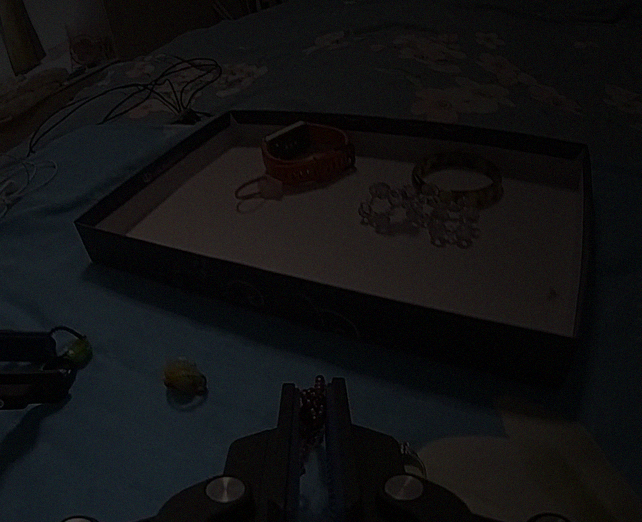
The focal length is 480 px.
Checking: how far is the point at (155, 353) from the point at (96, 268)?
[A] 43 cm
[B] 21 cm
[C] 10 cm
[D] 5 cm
C
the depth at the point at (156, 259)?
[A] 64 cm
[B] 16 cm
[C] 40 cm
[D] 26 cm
D
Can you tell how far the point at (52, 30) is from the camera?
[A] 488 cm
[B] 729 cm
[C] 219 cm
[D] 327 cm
C
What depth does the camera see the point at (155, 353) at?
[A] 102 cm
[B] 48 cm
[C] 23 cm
C
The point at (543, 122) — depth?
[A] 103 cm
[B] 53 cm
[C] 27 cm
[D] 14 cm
B
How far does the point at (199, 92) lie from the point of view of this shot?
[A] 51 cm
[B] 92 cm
B
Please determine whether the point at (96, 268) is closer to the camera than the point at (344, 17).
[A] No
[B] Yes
B
